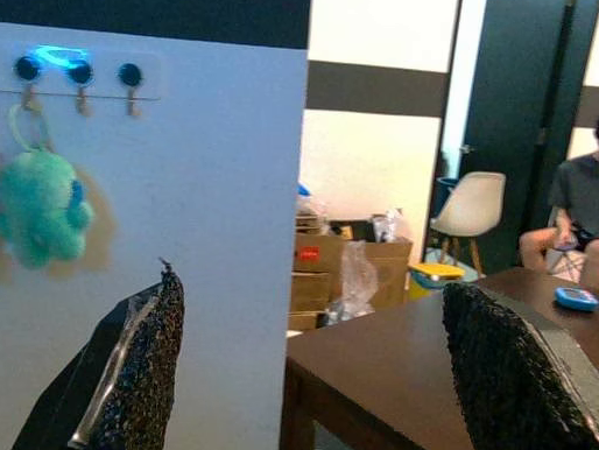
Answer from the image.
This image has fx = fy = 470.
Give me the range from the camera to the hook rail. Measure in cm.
Close to 36.6 cm.
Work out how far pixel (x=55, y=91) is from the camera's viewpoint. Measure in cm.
Roughly 37.4 cm from the viewpoint.
